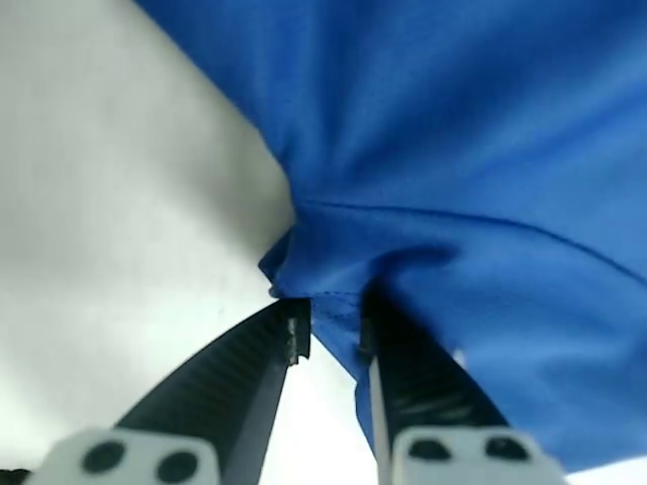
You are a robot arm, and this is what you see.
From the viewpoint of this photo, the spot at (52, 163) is 11 cm away.
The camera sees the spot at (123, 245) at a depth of 12 cm.
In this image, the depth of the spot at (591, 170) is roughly 10 cm.
